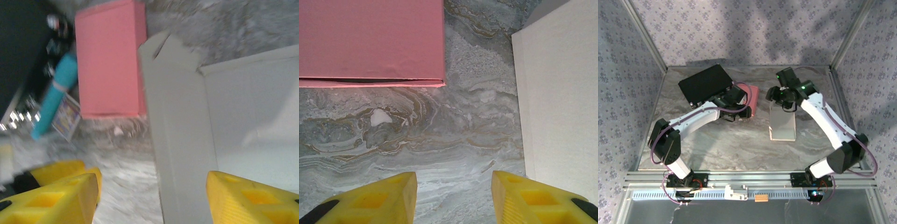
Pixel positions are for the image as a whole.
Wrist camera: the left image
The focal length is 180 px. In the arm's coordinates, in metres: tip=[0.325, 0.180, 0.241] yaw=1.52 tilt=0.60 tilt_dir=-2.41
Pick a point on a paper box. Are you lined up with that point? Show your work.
Paper box: pixel (187, 140)
Spot straight below the gripper: (210, 129)
Error right in the image ≈ -0.011 m
Error up in the image ≈ 0.000 m
Image right, in the arm's axes = (cos(yaw), sin(yaw)) = (cos(1.52), sin(1.52)) = (0.051, 0.999)
Image up, in the arm's axes = (-sin(yaw), cos(yaw)) = (-0.999, 0.051)
Move = error right × image right + error up × image up = -0.011 × (0.051, 0.999) + 0.000 × (-0.999, 0.051) = (-0.001, -0.011) m
Target = tip + move = (0.325, 0.180) + (-0.001, -0.011) = (0.324, 0.169) m
Length of the move = √((-0.001)² + (-0.011)²) = 0.011 m
Lined up (within 0.02 m)? 0.011 < 0.02, so yes
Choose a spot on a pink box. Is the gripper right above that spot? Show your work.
Pink box: pixel (110, 61)
Spot straight below the gripper: (210, 129)
Error right in the image ≈ -0.167 m
Error up in the image ≈ 0.123 m
Image right, in the arm's axes = (cos(yaw), sin(yaw)) = (cos(1.52), sin(1.52)) = (0.051, 0.999)
Image up, in the arm's axes = (-sin(yaw), cos(yaw)) = (-0.999, 0.051)
Move = error right × image right + error up × image up = -0.167 × (0.051, 0.999) + 0.123 × (-0.999, 0.051) = (-0.131, -0.161) m
Target = tip + move = (0.325, 0.180) + (-0.131, -0.161) = (0.194, 0.019) m
Length of the move = √((-0.131)² + (-0.161)²) = 0.208 m
Lined up (within 0.02 m)? 0.208 ≥ 0.02, so no
